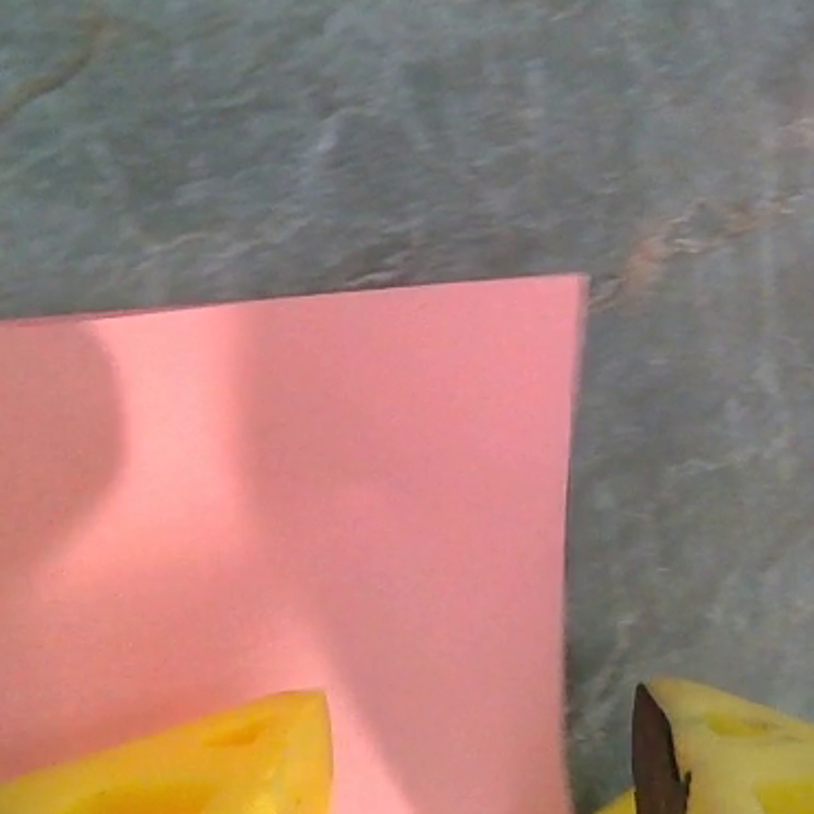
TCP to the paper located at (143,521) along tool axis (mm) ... 11
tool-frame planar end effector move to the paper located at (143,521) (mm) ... left: 38 and up: 19
